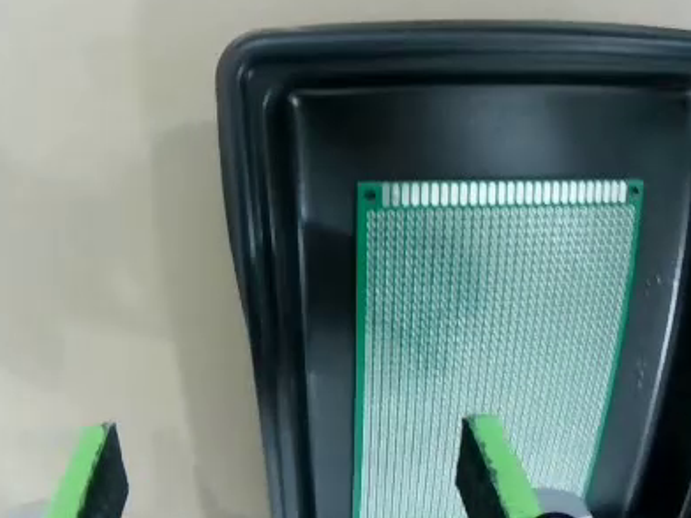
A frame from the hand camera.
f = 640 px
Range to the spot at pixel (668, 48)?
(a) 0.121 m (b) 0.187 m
a

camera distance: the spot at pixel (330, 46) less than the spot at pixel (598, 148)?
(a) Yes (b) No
a

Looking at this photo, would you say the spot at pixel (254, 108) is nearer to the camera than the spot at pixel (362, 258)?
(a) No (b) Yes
b

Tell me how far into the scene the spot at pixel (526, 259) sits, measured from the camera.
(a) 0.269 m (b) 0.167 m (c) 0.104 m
b

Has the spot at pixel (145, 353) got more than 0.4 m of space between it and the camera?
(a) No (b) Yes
a

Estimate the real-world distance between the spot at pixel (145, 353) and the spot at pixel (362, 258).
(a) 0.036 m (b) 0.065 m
b

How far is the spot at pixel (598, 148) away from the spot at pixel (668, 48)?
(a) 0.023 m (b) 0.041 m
b

